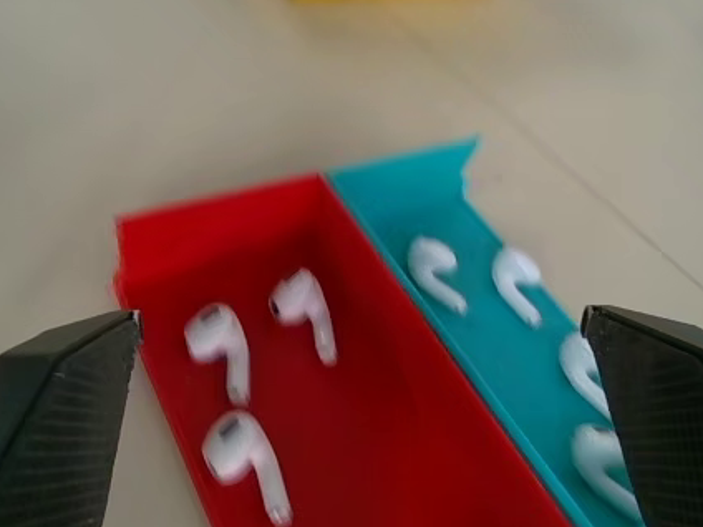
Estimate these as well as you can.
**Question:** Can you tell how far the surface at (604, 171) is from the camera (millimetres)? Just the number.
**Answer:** 376

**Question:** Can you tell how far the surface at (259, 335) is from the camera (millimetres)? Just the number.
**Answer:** 250

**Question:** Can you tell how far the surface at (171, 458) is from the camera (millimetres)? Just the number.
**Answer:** 221

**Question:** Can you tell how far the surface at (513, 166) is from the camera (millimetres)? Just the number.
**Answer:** 364

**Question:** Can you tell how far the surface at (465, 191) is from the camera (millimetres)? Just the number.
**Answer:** 342

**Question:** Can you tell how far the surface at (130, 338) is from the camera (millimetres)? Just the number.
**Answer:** 100

